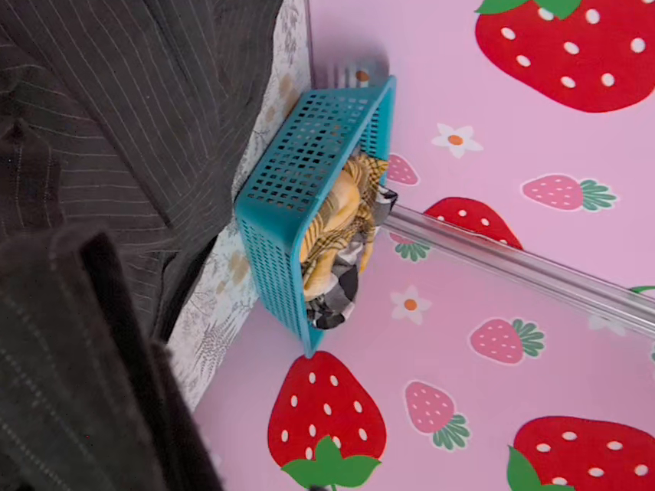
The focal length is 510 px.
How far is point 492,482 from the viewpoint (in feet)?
2.574

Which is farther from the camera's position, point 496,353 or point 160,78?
point 496,353

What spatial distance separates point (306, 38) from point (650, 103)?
34.9 cm

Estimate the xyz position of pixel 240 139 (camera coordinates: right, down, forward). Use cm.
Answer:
(-9.4, -10.5, 53.8)

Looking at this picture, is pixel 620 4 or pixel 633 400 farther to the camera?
pixel 633 400

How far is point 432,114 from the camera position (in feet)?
2.432

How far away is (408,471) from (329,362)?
17.1 cm

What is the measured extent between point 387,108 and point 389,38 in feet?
0.263

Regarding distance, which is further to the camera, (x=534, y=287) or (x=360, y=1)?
(x=534, y=287)

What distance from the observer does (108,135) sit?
365mm

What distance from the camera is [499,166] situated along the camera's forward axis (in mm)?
778

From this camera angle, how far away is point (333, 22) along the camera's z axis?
67.1 cm

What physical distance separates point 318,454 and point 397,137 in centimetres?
44.7

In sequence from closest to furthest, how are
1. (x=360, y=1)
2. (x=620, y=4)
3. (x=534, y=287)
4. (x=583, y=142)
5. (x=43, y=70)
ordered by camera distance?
(x=43, y=70) < (x=620, y=4) < (x=360, y=1) < (x=583, y=142) < (x=534, y=287)

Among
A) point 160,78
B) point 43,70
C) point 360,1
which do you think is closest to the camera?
point 43,70

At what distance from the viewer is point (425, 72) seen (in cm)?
68.8

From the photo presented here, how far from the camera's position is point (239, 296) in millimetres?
759

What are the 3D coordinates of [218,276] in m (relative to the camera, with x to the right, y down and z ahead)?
(-0.144, 0.038, 0.660)

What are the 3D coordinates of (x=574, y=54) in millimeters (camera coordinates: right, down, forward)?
(231, -181, 603)

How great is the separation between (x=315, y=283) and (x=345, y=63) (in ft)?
0.918

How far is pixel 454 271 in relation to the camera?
3.031 feet

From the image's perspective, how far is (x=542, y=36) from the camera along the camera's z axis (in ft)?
1.966

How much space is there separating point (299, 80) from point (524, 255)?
1.464 ft
